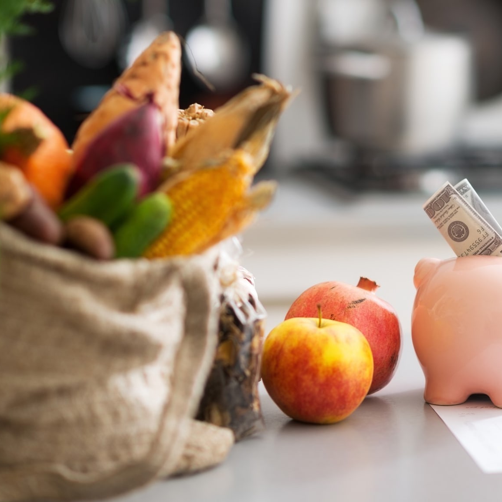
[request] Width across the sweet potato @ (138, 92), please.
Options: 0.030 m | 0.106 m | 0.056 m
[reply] 0.056 m
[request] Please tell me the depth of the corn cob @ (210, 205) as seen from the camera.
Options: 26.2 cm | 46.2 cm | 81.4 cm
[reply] 81.4 cm
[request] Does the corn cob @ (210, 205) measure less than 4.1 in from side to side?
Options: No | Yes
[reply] Yes
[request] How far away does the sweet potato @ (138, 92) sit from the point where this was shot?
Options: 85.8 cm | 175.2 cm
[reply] 85.8 cm
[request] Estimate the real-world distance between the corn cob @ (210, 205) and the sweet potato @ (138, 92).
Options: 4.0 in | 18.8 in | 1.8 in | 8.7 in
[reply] 4.0 in
